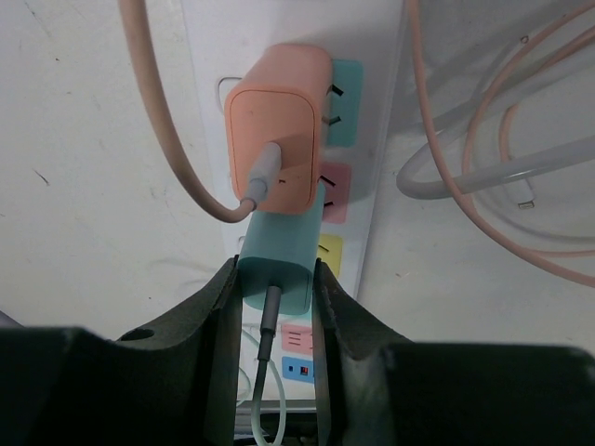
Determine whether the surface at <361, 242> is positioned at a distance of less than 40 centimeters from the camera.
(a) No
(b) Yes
(b)
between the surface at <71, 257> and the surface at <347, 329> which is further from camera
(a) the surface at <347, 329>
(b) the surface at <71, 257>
(b)
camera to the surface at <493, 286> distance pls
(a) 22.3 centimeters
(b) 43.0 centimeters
(a)
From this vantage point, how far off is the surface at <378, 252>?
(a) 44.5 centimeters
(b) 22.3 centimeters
(b)
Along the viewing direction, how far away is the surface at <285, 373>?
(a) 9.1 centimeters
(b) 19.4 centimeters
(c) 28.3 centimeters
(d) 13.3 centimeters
(c)
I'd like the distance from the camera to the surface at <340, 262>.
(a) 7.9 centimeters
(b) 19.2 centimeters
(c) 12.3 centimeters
(b)
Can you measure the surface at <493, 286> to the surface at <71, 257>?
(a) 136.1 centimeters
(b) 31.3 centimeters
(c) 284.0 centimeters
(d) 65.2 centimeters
(b)
